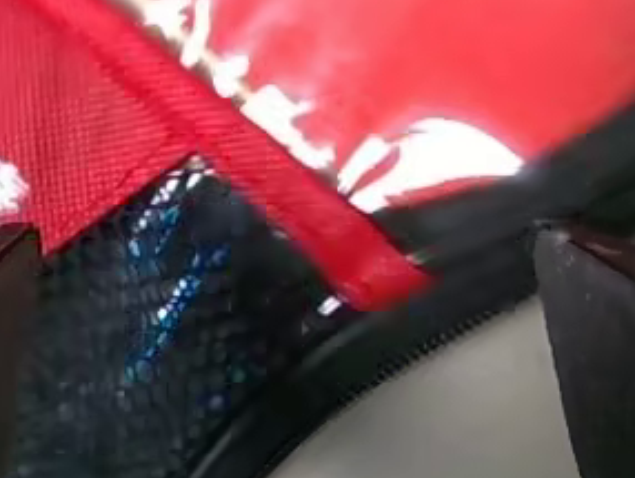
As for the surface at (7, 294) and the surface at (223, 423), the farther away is the surface at (223, 423).
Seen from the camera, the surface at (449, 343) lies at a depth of 6.3 inches.
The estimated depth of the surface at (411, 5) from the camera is 6.1 inches.
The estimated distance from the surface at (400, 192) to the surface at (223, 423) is 2.1 inches.
